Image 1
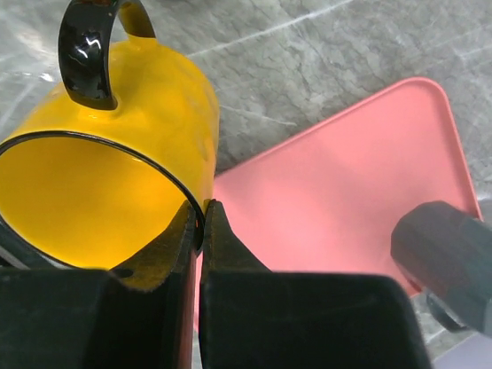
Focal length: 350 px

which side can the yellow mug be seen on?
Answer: left
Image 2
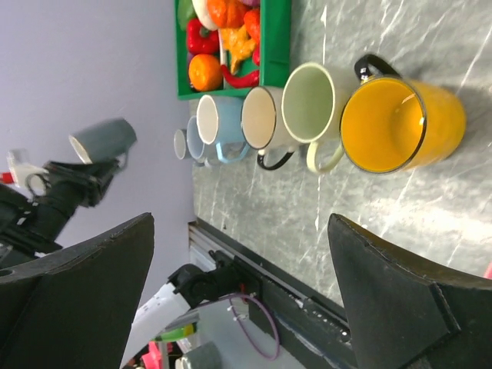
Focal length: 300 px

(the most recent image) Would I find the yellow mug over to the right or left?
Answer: right
